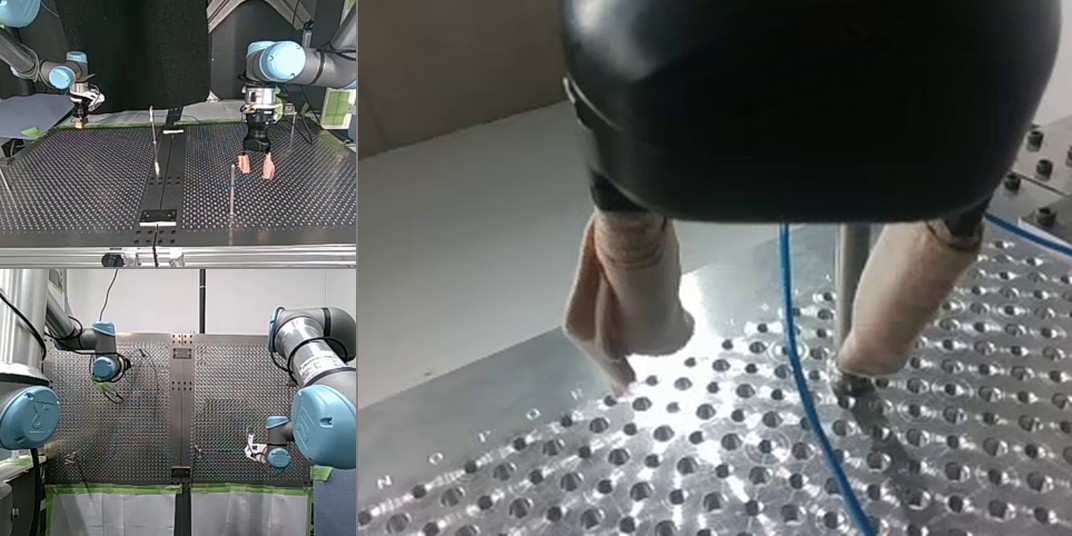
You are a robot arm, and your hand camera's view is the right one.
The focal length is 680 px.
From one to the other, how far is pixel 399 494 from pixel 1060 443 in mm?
253

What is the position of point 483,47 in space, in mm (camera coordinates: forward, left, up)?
(2269, 753, 717)

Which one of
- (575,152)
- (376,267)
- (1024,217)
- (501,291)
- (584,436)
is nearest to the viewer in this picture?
(584,436)

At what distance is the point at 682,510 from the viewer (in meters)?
0.245

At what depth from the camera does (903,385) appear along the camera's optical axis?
285 millimetres

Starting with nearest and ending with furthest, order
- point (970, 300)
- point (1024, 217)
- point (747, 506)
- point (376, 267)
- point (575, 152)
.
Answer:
1. point (747, 506)
2. point (970, 300)
3. point (1024, 217)
4. point (376, 267)
5. point (575, 152)

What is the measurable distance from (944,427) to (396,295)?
5.212ft

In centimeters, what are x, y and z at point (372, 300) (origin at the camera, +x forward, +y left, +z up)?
(160.8, 79.7, -7.6)

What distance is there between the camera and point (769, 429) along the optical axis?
0.272 meters

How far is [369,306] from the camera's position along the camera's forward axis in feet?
5.207

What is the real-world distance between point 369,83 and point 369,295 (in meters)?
0.851

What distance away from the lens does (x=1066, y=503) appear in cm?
23.2

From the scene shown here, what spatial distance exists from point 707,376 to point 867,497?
0.294 feet

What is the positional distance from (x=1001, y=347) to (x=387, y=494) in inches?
10.29

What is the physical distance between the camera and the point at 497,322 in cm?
149.8

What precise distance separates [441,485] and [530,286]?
1.373 metres

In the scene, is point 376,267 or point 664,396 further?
point 376,267

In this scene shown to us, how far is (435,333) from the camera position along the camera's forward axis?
148.4 centimetres

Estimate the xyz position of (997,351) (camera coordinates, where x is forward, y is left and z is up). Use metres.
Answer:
(0.296, -0.125, -0.037)

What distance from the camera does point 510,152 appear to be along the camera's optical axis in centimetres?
220.6

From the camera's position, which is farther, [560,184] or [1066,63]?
[560,184]

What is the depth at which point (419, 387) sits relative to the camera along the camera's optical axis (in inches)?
12.24

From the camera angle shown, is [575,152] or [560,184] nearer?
[560,184]
